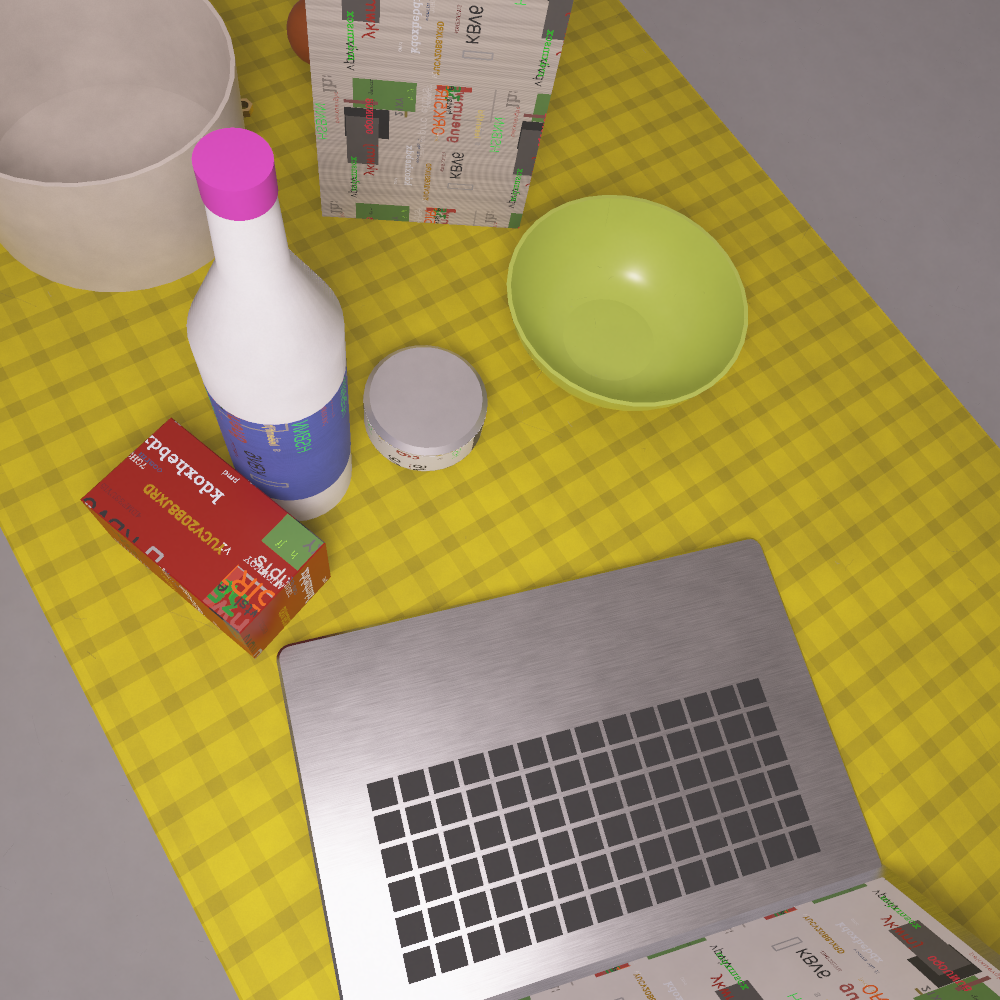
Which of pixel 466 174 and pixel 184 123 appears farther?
pixel 184 123

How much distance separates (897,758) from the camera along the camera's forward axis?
597mm

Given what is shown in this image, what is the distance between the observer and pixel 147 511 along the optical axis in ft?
1.69

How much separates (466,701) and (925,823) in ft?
1.03

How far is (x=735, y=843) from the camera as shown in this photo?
0.55 m

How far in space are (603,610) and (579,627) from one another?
0.81 inches

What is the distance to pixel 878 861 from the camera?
560mm

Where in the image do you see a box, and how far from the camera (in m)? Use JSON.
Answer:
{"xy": [211, 536], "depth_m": 0.514}

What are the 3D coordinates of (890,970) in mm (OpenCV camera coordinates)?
(207, 249, 472)

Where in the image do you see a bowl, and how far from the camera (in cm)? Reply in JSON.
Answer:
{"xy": [626, 302], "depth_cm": 69.5}

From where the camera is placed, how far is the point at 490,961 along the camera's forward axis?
0.51 m

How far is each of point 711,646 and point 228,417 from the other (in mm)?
342

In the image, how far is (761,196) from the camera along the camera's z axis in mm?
757

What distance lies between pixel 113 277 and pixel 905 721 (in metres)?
0.63

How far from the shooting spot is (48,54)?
26.04 inches

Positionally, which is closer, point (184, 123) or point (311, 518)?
point (311, 518)

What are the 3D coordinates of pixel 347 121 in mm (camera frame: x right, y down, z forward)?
(-103, -255, 600)

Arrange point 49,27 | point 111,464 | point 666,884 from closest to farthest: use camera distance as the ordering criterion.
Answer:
point 666,884 < point 111,464 < point 49,27

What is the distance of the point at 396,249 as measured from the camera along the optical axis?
68.9 centimetres
